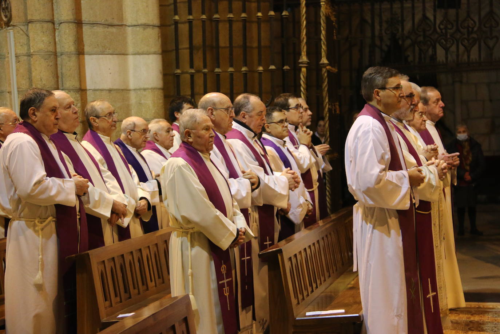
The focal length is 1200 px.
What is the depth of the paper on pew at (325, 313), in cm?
765.3
